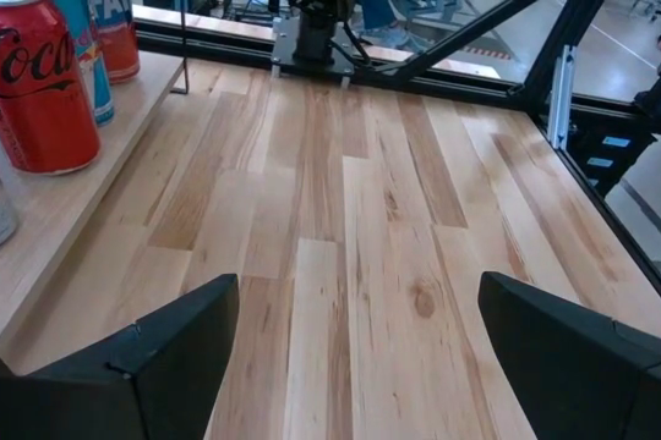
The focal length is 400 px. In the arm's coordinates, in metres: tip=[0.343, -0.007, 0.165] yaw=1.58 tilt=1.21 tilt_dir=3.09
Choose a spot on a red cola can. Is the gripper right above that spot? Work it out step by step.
Red cola can: at (7, 36)
Where the gripper would land: below the picture
Error right in the picture ~ -0.199 m
Error up in the picture ~ 0.176 m
Picture right, in the arm's axes = (cos(yaw), sin(yaw)) = (cos(1.58), sin(1.58)) = (-0.009, 1.000)
Picture up, in the arm's axes = (-sin(yaw), cos(yaw)) = (-1.000, -0.009)
Move = error right * picture right + error up * picture up = -0.199 * (-0.009, 1.000) + 0.176 * (-1.000, -0.009) = (-0.174, -0.201) m
Target = tip + move = (0.343, -0.007) + (-0.174, -0.201) = (0.169, -0.208) m
Distance to move = sqrt((-0.174)**2 + (-0.201)**2) = 0.266 m
Lined up (within 0.02 m)? 0.266 >= 0.02, so no
